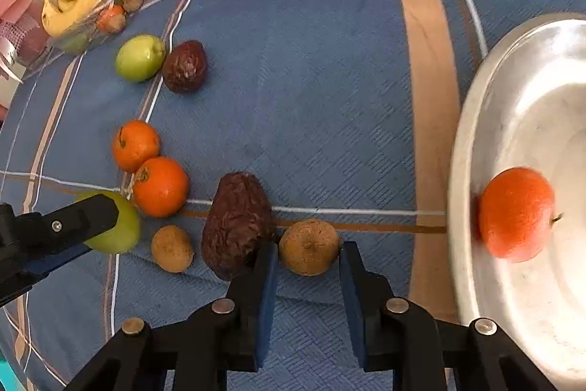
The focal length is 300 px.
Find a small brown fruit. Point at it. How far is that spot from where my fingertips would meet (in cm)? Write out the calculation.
Where the fingertips would meet: pixel (307, 255), depth ≈ 12.9 cm
Small brown fruit: pixel (309, 247), depth ≈ 11.0 cm
Ahead = object depth − fingertip depth = 11.0 − 12.9 = -1.9 cm
Right of the fingertips ≈ 0.1 cm
Down from the fingertips ≈ -0.9 cm
Total distance = √(ahead² + right² + down²) = √((-1.9)² + 0.1² + (-0.9)²) = 2.1 cm
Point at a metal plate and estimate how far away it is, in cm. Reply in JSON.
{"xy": [548, 75], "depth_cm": 11.5}
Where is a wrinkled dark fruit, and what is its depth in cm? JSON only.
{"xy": [237, 224], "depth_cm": 12.6}
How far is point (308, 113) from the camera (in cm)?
15.8
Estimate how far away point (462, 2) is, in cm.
14.5
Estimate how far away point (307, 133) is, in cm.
15.5
